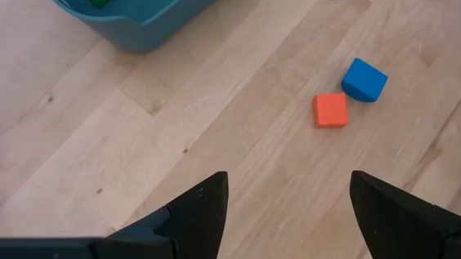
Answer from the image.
If I flick the red cube at (332, 110) sideways toward whichever left-or-right border of the image is closest, does it go right or left?
Answer:
right
Reading the camera's view from left to right, is the gripper reached after the blue block at (364, 78)?
Answer:
no
If the gripper and the red cube at (332, 110) were listed in the camera's left-to-right order, would the red cube at (332, 110) come last?
Answer:
yes
